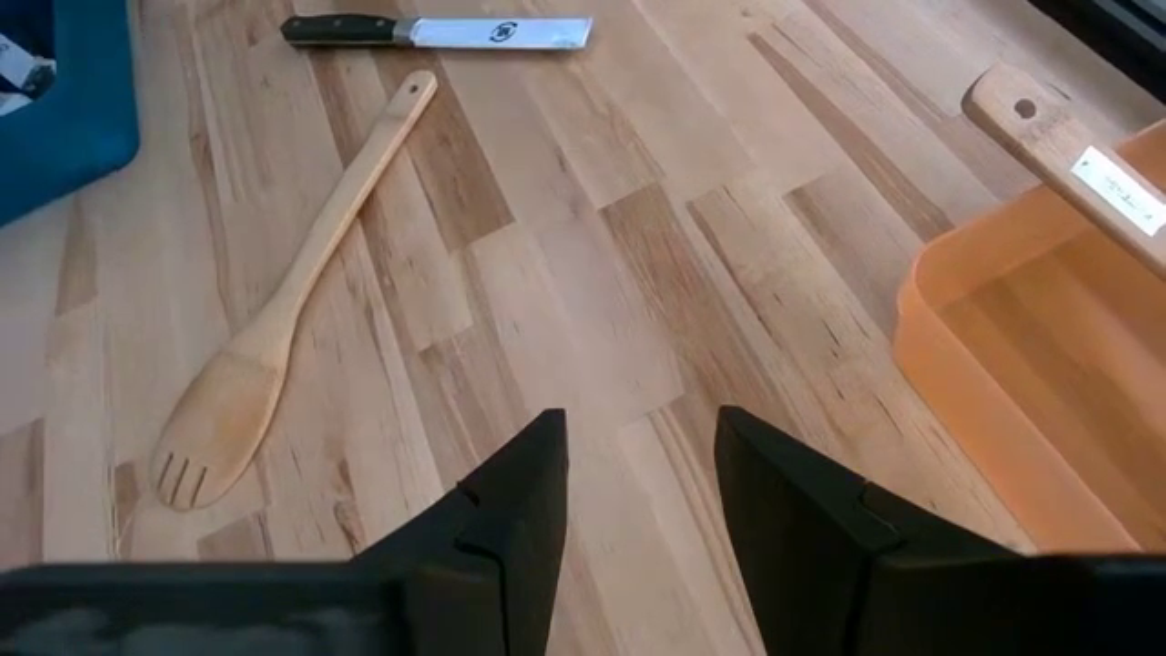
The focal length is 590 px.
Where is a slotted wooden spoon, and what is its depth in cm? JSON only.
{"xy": [292, 299], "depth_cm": 34.8}
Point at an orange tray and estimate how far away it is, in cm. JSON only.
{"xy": [1021, 347], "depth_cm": 26.2}
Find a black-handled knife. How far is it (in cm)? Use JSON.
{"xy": [438, 30], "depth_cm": 41.4}
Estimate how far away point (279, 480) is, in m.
0.308
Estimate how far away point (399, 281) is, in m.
0.344
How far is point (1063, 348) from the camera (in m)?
0.258
